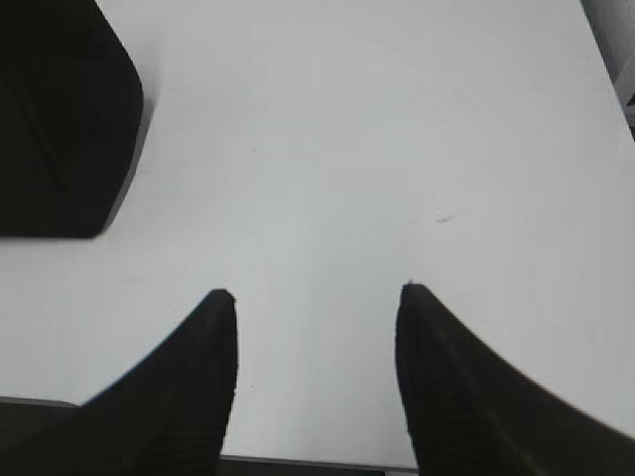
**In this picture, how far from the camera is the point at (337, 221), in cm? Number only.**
39.4

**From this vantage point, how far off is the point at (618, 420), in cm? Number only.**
31.8

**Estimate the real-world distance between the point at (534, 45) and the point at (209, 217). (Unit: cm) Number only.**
36.9

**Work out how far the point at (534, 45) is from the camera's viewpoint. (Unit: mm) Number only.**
508

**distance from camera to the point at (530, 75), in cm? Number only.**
48.5

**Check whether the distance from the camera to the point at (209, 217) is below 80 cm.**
yes

